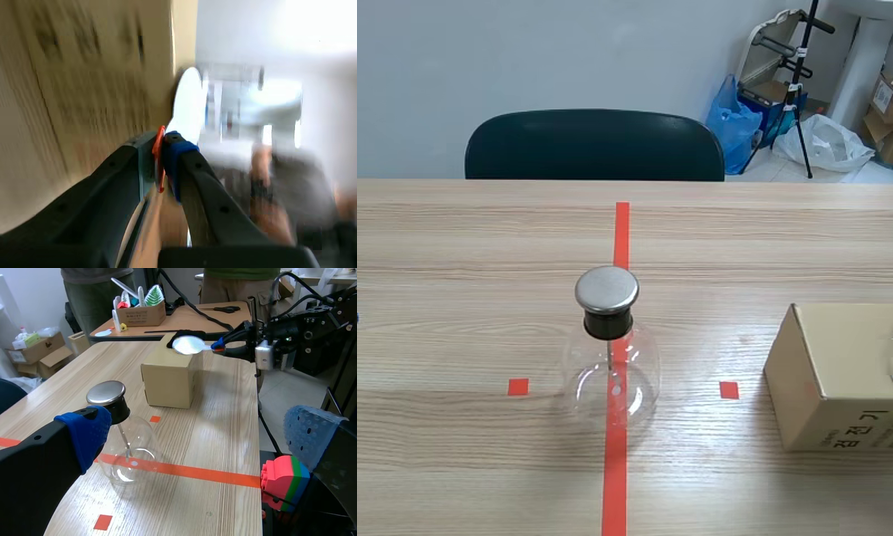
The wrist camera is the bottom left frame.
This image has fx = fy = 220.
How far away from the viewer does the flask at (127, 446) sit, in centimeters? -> approximately 30.5cm
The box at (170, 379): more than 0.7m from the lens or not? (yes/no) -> no
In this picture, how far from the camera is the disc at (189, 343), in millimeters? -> approximately 483mm
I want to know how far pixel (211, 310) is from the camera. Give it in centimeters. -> approximately 105.5cm
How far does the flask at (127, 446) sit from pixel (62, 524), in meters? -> approximately 0.141m
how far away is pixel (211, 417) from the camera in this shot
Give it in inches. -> approximately 17.8in
